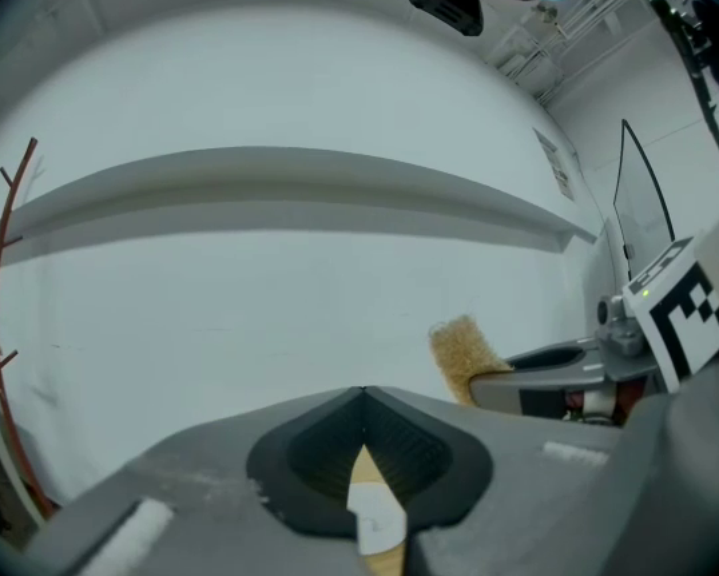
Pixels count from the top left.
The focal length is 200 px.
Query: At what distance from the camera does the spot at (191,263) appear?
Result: 42.2 cm
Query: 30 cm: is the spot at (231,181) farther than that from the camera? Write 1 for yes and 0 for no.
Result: 1
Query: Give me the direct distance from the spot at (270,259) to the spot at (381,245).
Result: 30.9 cm
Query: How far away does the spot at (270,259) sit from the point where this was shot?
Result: 48.3 cm
